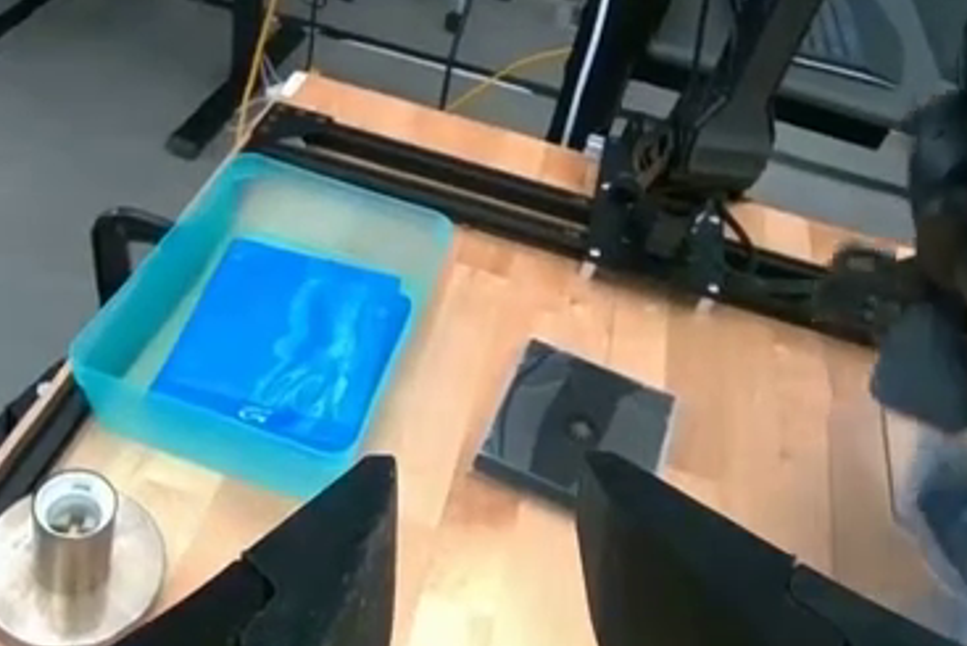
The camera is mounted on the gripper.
- the small metal cylinder at (75, 504) how wide
- 3.6 centimetres.
- Please estimate the real-world length of the small metal cylinder at (75, 504), taking its longest visible dimension.
- 6.6 centimetres.
